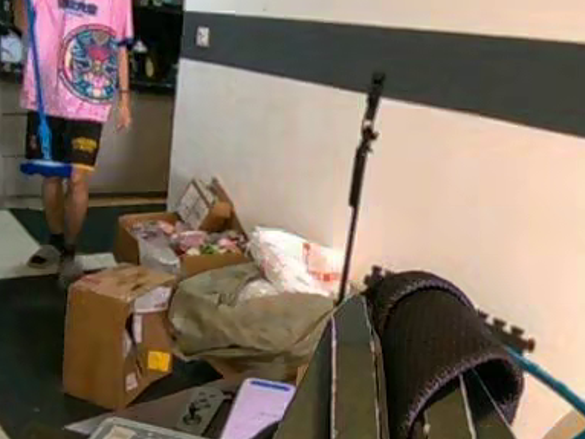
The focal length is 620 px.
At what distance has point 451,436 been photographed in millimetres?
73

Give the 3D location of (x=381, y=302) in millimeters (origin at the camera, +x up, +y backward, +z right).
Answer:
(-14, -106, 15)

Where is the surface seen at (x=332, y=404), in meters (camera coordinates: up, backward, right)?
(-0.023, -0.078, 0.005)

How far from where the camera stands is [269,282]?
6.879ft

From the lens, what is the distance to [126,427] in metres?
0.622

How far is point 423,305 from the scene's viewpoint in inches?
3.93

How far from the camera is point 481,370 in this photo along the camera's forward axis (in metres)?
0.091

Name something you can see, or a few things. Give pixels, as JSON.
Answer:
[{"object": "person", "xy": [69, 34]}]

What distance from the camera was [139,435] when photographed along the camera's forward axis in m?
0.616

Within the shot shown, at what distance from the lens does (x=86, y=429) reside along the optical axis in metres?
0.653

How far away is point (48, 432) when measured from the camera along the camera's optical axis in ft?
2.171

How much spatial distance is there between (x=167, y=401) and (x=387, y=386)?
2.352ft
